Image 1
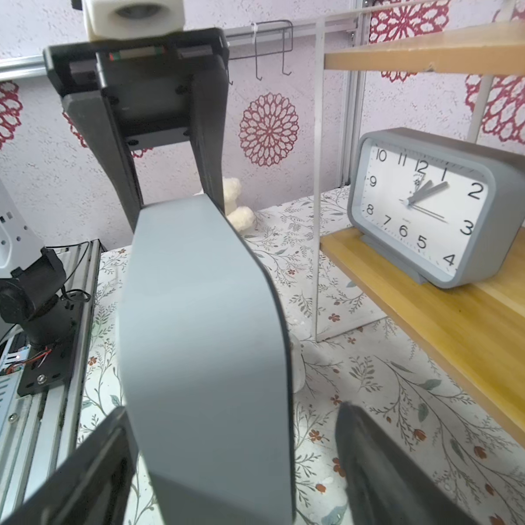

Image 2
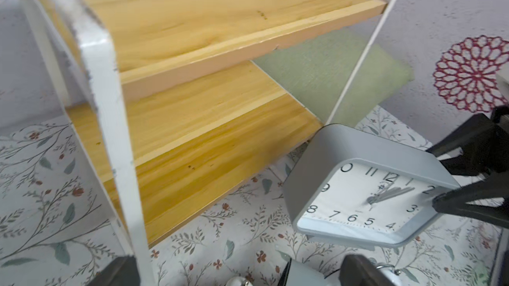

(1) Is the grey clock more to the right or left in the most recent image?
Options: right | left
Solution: right
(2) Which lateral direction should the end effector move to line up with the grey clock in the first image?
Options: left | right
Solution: right
